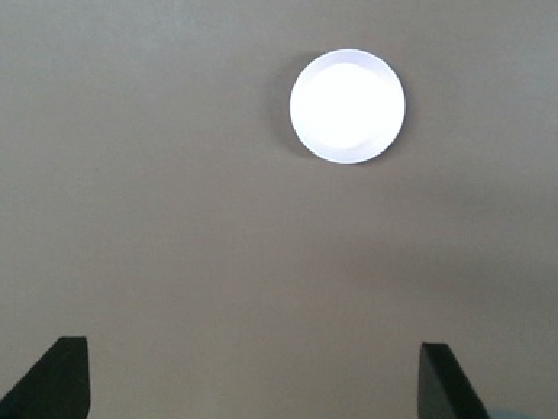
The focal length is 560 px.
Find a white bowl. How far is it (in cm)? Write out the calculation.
Pixel: (348, 94)
Edge pixels: (290, 106), (405, 106)
Apparent span = 405 − 290 = 115 px
True span ≈ 12.3 cm
Distance from the camera = focal length × true span / apparent span = 560 × 12.3 / 115 = 59.9 cm
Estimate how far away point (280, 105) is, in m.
0.64
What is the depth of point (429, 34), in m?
0.62
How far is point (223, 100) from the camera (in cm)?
64.0
